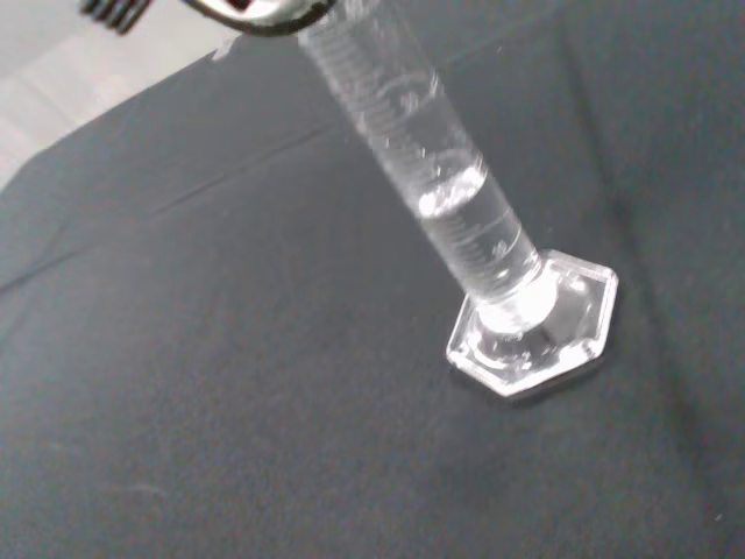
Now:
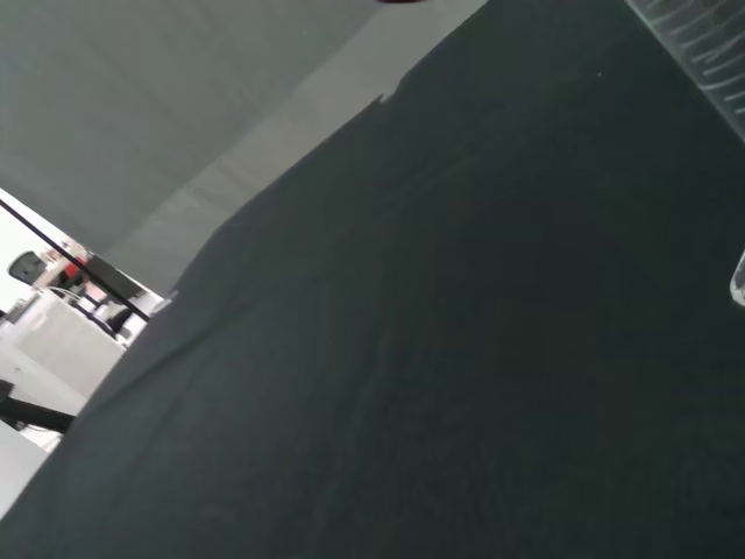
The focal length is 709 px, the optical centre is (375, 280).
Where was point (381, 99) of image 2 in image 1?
[213, 56]
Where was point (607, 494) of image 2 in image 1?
[378, 439]
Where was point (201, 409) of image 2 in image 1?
[29, 353]
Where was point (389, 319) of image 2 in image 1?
[222, 289]
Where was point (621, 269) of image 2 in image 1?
[406, 275]
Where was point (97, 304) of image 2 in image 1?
out of view
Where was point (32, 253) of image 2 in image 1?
out of view
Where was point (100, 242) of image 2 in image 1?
out of view
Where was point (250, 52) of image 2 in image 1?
out of view
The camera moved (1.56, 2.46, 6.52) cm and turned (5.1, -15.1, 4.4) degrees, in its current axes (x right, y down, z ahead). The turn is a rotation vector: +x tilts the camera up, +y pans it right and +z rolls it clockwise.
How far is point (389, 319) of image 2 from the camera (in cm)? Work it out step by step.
Same point in image 1: (222, 289)
Lens distortion: small
With the camera's turn undone = (222, 289) rotated by (-5.1, 15.1, -4.4) degrees = (414, 356)
Disparity in y = 356 − 319 = 37 px
Pixels from centre = 356 − 280 = 76 px
Depth = (focal length × move down − pixels from centre × move ahead) / disparity = (709 × 2.46 − 76 × 6.52) / 37 = (1744.14 − 495.52) / 37 = 1248.62 / 37 = 33.7 cm
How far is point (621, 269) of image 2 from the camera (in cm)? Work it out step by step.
Same point in image 1: (406, 275)
Lens distortion: small
With the camera's turn undone = (406, 275) rotated by (-5.1, 15.1, -4.4) degrees = (602, 330)
Disparity in y = 330 − 269 = 61 px
Pixels from centre = 330 − 280 = 50 px
Depth = (focal length × move down − pixels from centre × move ahead) / disparity = (709 × 2.46 − 50 × 6.52) / 61 = (1744.14 − 326) / 61 = 1418.14 / 61 = 23.2 cm
